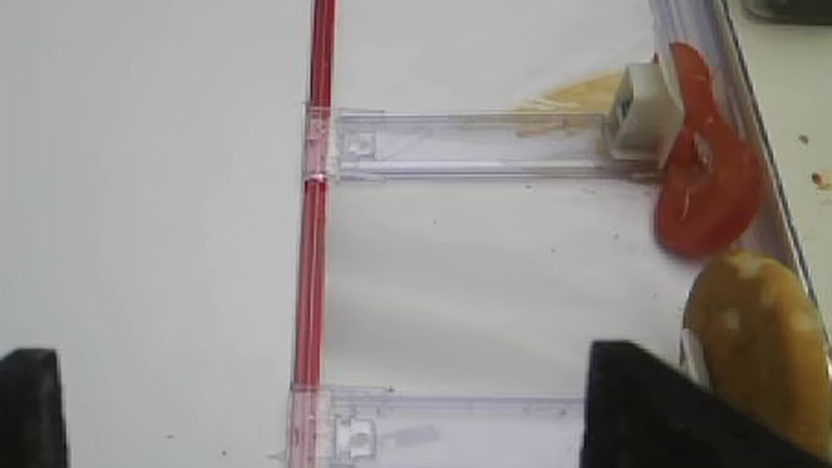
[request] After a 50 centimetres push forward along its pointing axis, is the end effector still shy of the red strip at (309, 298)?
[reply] no
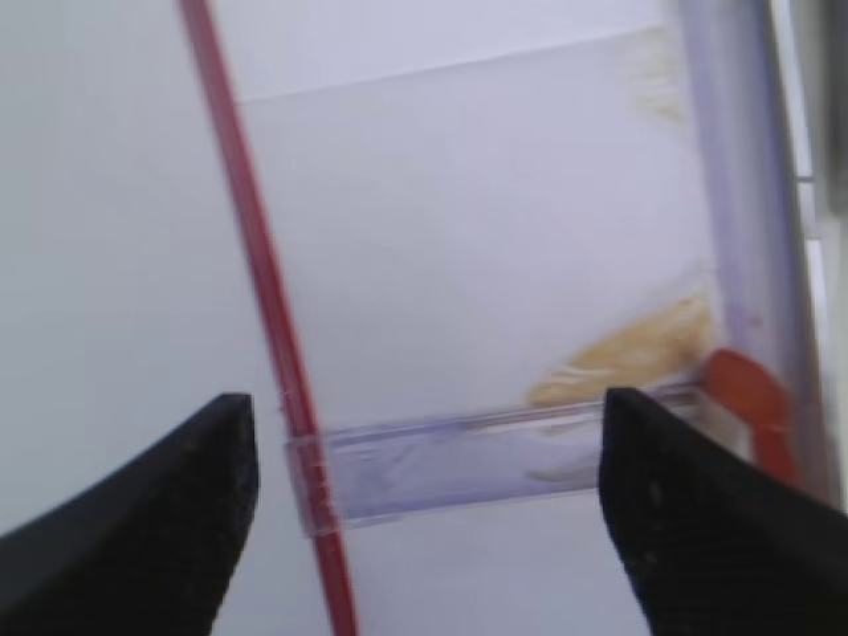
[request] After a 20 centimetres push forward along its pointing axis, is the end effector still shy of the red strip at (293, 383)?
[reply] no
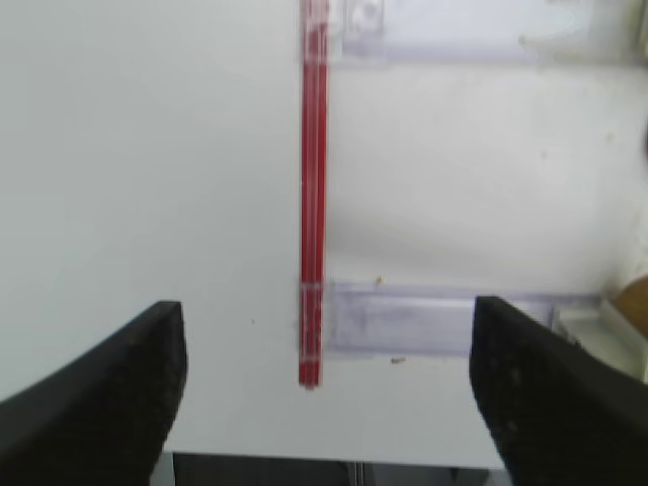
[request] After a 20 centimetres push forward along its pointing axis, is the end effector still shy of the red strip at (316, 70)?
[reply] no
